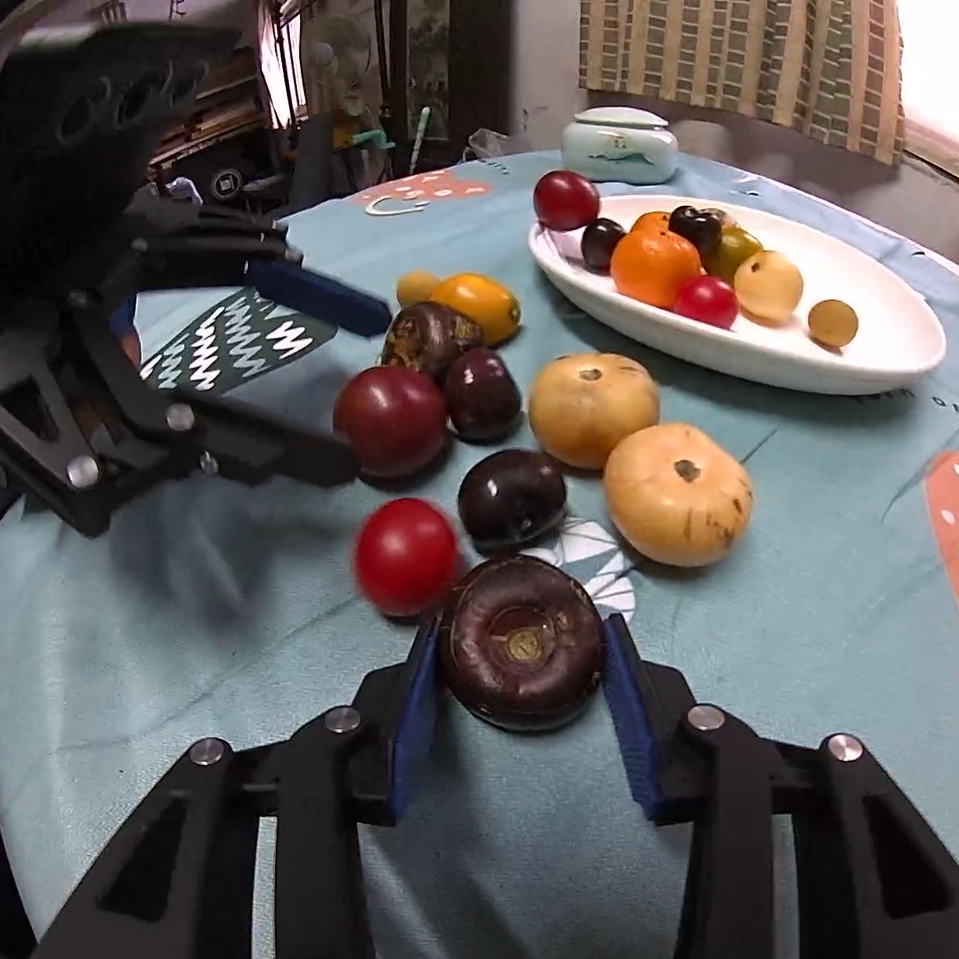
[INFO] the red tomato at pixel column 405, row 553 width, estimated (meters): 0.030
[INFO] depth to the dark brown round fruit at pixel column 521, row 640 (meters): 0.107
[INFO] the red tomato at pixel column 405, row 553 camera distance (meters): 0.114
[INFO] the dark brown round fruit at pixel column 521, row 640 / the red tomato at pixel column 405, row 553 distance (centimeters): 3.5
